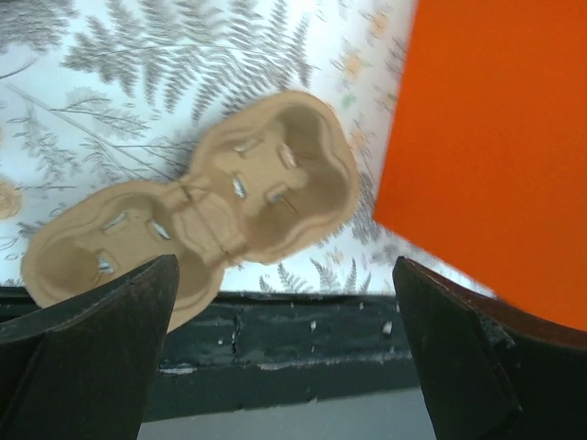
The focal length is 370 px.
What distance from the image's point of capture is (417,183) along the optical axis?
289mm

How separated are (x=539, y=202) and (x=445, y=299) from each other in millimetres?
148

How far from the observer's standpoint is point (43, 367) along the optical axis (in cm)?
6.9

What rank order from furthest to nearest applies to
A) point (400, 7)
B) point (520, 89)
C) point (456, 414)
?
point (400, 7)
point (520, 89)
point (456, 414)

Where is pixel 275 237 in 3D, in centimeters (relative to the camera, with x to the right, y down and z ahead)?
(-1.3, 1.2, 26.2)

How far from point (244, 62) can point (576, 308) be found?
24.6 centimetres

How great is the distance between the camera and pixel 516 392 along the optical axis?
0.233ft

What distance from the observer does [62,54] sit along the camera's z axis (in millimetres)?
214

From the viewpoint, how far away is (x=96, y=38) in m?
0.217

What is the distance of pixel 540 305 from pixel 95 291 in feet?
0.743

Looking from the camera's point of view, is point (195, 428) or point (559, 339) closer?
point (559, 339)

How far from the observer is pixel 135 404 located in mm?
110

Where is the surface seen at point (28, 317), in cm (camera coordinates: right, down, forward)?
(-6.1, 2.2, 8.4)

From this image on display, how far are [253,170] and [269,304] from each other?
0.410 ft

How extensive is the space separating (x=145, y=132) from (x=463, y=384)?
0.754ft

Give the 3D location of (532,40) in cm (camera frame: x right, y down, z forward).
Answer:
(13.6, -10.2, 21.0)

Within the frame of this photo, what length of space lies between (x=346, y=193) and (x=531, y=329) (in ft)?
0.635

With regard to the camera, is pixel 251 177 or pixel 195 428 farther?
pixel 195 428

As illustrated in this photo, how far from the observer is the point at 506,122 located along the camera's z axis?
0.225 m

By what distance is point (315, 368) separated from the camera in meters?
0.375

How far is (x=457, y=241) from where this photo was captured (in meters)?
0.258

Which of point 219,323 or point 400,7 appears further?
point 219,323

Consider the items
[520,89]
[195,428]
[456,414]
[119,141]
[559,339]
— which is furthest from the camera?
[195,428]
